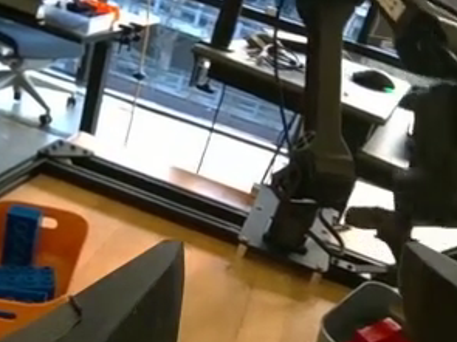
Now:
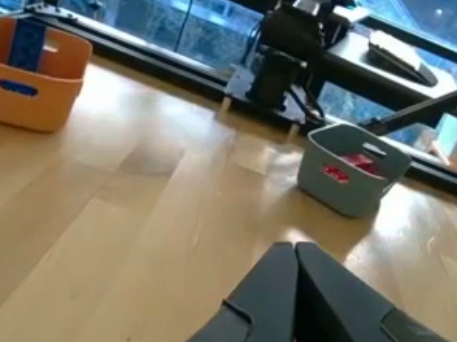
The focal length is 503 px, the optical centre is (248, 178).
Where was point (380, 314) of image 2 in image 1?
on the gripper
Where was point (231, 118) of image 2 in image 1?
[247, 267]
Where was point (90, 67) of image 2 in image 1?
[98, 221]
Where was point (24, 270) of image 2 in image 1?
out of view
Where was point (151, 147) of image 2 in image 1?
out of view
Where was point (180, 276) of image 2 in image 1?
out of view
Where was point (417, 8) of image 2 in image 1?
out of view
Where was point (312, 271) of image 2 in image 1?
on the gripper
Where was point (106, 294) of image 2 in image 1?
out of view
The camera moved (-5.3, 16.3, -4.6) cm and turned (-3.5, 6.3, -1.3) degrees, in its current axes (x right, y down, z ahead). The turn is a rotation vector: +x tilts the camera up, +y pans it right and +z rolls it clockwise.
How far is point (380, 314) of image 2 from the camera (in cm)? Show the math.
Match in image 1: it moves with the camera, so can't triangulate
Depth by eye ≈ 7.0 cm
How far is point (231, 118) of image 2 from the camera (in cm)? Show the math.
Match in image 1: (247, 267)
Lens distortion: small
With the camera's turn undone = (247, 267) rotated by (3.5, -6.3, 1.3) degrees = (190, 235)
Disparity in y = 235 - 118 = 117 px
Pixels from centre = 235 - 178 = 57 px
Depth = (focal length * move down - pixels from centre * move ahead) / disparity = (503 * 16.3 - 57 * (-4.6)) / 117 = (8198.9 - (-262.2)) / 117 = 8461.1 / 117 = 72.3 cm
